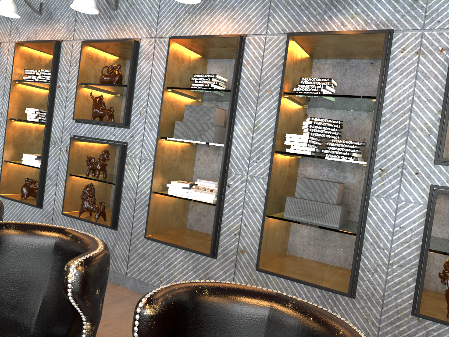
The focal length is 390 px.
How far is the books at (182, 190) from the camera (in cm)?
354.4
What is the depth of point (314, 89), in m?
2.992
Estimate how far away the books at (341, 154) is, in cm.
287.0
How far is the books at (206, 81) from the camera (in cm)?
348.5
